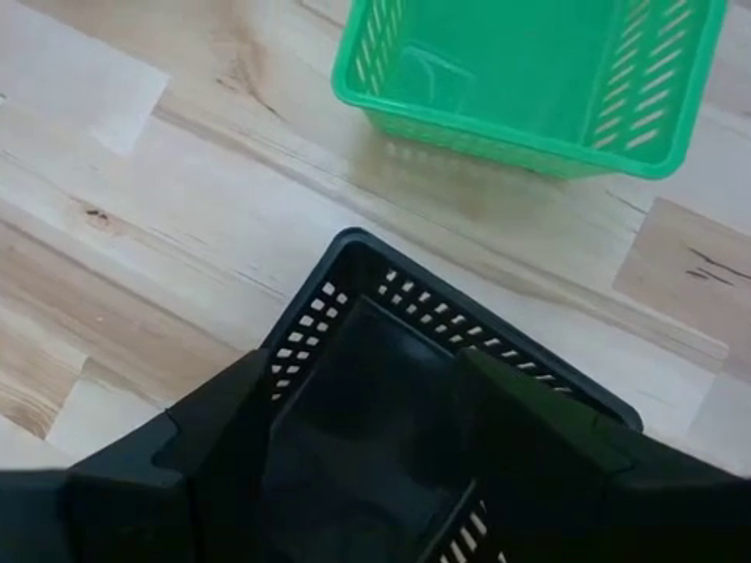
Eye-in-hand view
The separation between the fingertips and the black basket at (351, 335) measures 108mm.
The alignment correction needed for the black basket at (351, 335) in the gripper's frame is 4mm to the right and 40mm down.
